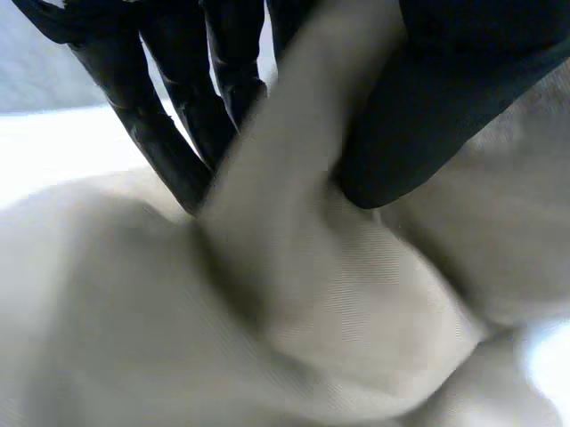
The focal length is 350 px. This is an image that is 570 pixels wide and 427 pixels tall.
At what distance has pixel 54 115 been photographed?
0.54m

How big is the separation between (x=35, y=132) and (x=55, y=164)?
0.11 meters

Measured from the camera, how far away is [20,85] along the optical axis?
1.717 ft

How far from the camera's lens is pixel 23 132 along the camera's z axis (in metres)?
0.48

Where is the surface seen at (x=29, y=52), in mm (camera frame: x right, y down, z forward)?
(-379, -243, 514)

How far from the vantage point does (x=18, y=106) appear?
532 millimetres

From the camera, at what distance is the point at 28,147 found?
1.469 feet

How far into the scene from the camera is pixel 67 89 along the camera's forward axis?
0.56 metres

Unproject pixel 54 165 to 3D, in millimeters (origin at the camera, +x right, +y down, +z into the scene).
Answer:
(-280, -63, 421)

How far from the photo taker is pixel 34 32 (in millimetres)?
507

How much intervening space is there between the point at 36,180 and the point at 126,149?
0.380 ft

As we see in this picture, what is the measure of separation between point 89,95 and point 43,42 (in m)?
0.09

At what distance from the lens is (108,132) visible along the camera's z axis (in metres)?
0.50

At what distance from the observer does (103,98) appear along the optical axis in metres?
0.59

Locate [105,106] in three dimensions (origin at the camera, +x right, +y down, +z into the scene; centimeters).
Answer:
(-30.9, -18.9, 59.5)
